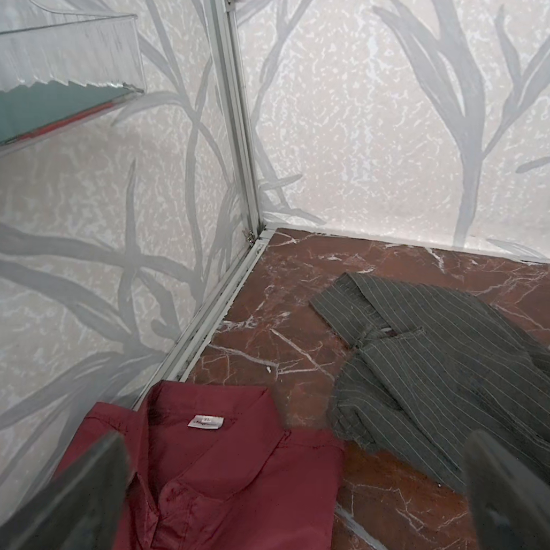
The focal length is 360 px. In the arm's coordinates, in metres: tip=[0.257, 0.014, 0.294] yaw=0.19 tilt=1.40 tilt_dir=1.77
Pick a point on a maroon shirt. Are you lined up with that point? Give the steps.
Maroon shirt: pixel (227, 484)
Going straight down, the gripper lands: below the image
Gap right in the image ≈ -0.071 m
Gap up in the image ≈ 0.099 m
Image right, in the arm's axes = (cos(yaw), sin(yaw)) = (cos(0.19), sin(0.19)) = (0.982, 0.189)
Image up, in the arm's axes = (-sin(yaw), cos(yaw)) = (-0.189, 0.982)
Move = gap right * image right + gap up * image up = -0.071 * (0.982, 0.189) + 0.099 * (-0.189, 0.982) = (-0.088, 0.084) m
Target = tip + move = (0.257, 0.014) + (-0.088, 0.084) = (0.169, 0.098) m
Length of the move = sqrt((-0.088)^2 + 0.084^2) = 0.122 m
Lined up (within 0.02 m)? 0.122 >= 0.02, so no
